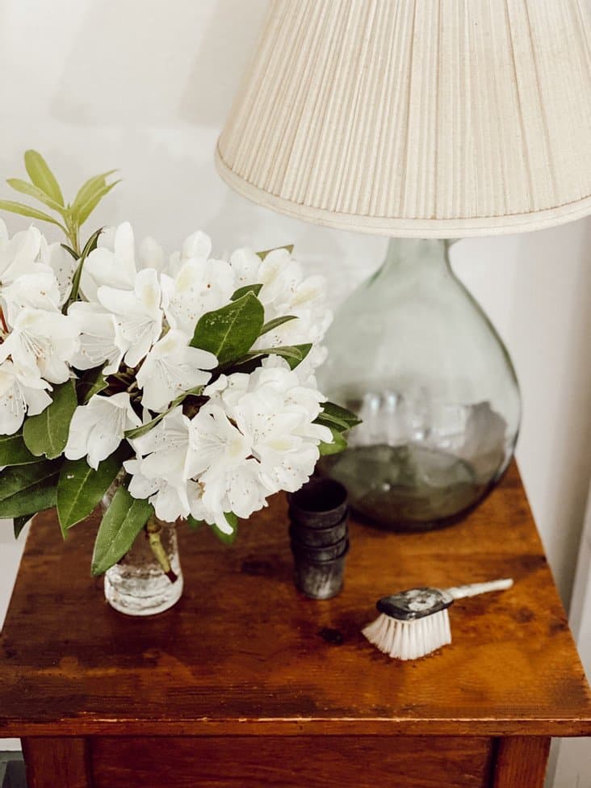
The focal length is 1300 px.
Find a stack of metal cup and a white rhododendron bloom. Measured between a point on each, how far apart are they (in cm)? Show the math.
Stack of metal cup: at (319, 537), depth ~ 135.2 cm
White rhododendron bloom: at (232, 446), depth ~ 113.8 cm
Gap in the image plane ~ 13.0 cm
Depth gap = 135.2 - 113.8 = 21.4 cm
Total distance = sqrt(gap in the image plane**2 + depth gap**2) = sqrt(13.0**2 + 21.4**2) = 25.0 cm
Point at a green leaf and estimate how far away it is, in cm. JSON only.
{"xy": [85, 486], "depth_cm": 118.4}
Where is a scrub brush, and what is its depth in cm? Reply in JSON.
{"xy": [420, 618], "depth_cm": 131.9}
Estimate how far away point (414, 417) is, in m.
1.459
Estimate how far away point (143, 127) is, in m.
1.566
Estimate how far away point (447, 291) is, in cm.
144.5
